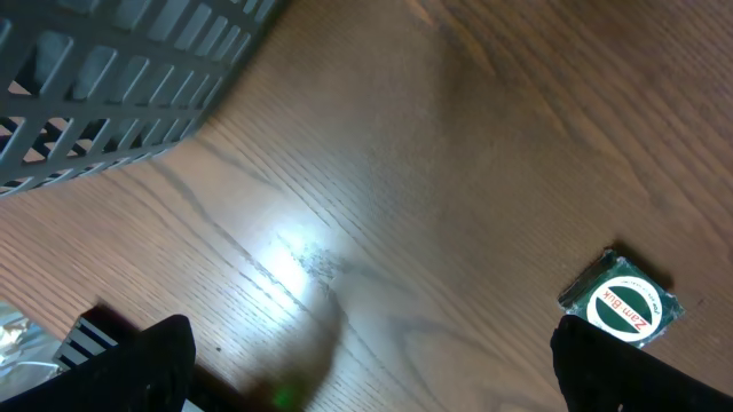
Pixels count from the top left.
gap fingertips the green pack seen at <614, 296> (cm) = 27.7
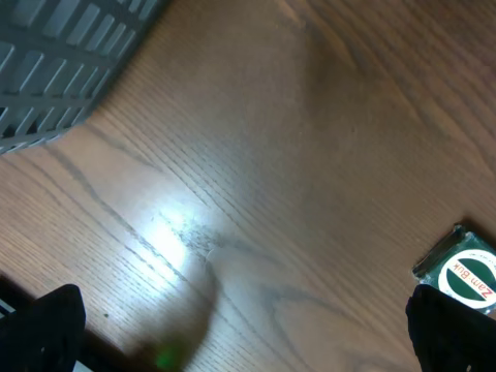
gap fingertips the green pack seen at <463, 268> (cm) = 28.0
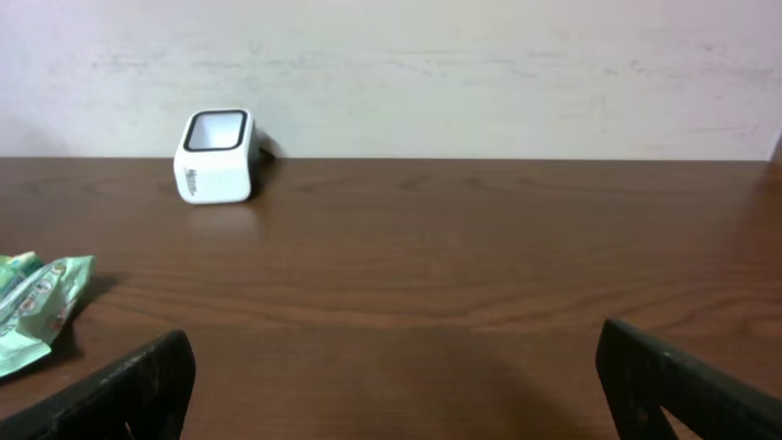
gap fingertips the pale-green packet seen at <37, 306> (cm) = 34.0
